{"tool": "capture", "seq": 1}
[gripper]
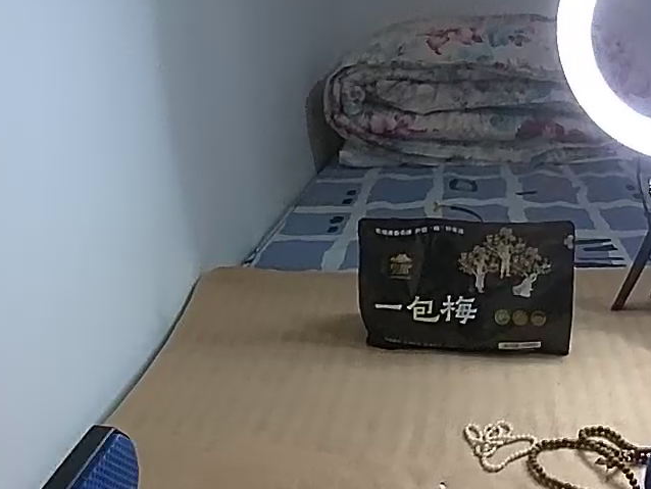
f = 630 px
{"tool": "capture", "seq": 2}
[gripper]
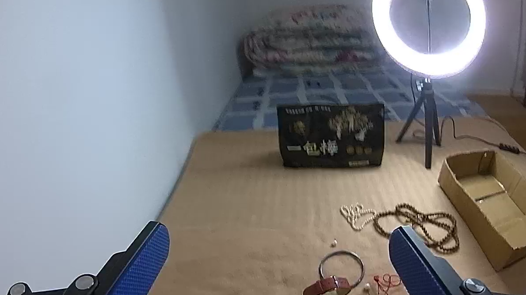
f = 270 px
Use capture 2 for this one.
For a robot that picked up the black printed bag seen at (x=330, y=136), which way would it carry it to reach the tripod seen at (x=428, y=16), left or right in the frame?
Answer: right
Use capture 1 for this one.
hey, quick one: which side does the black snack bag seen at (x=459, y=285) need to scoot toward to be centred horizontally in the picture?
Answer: left
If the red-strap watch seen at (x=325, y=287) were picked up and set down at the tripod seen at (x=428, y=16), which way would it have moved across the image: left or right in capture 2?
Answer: right
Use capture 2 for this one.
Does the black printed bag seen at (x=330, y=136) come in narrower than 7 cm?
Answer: No
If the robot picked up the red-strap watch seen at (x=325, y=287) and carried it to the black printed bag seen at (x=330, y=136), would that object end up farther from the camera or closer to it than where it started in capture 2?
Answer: farther
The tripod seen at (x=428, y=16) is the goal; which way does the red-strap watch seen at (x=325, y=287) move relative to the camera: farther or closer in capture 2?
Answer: farther
